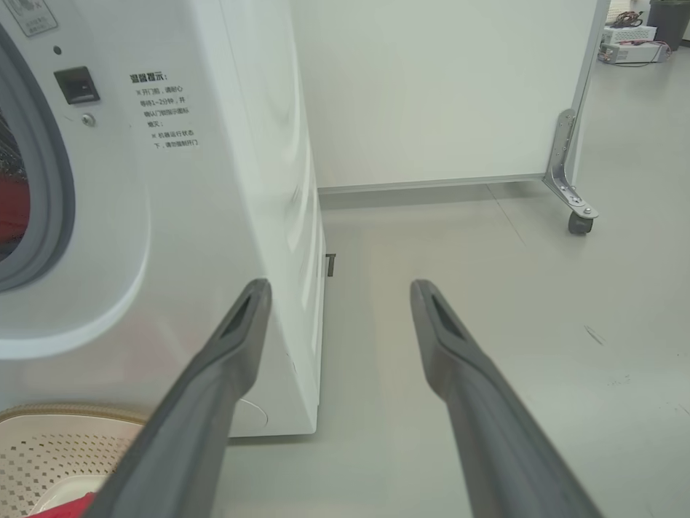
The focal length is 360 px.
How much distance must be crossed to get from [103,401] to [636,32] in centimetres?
304.2

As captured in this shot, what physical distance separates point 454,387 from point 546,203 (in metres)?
0.965

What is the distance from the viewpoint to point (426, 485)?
0.423 m

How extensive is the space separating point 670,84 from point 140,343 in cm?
230.6

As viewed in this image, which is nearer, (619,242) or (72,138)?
(72,138)

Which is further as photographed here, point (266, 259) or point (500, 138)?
point (500, 138)

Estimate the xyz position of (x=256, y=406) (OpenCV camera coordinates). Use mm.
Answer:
(-100, 167, 400)

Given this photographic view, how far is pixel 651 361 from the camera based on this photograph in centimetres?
53.3

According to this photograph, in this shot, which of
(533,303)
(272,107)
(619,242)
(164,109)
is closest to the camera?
(164,109)

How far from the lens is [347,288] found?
70.8 cm

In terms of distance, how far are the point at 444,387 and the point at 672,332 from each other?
696mm

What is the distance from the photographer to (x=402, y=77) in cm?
73.2

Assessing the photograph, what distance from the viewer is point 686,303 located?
615mm

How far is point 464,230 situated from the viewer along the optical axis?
0.838 metres

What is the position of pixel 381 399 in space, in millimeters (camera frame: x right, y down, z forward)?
(50, 200, 515)

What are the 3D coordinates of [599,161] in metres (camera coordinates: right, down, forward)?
(0.741, -0.285, 1.068)

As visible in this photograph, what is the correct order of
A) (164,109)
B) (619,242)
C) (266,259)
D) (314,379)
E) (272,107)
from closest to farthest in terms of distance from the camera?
1. (164,109)
2. (266,259)
3. (272,107)
4. (314,379)
5. (619,242)

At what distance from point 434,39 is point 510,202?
0.439 meters

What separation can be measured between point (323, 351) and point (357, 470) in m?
0.190

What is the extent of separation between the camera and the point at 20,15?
178 mm

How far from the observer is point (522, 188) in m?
0.973

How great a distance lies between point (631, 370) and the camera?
0.526 metres
